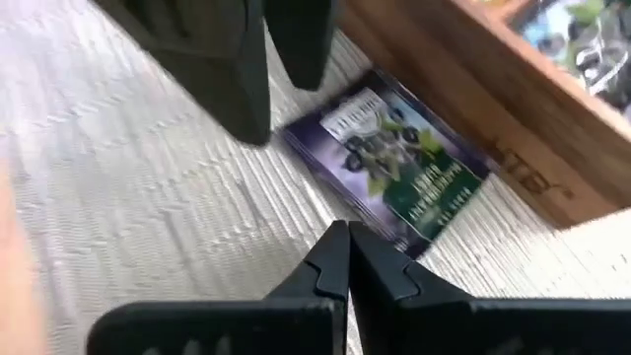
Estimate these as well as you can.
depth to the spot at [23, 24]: 14.1 cm
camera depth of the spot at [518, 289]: 12.8 cm
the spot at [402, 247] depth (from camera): 12.2 cm
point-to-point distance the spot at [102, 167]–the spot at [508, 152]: 16.5 cm
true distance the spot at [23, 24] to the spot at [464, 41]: 18.9 cm
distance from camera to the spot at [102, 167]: 12.0 cm
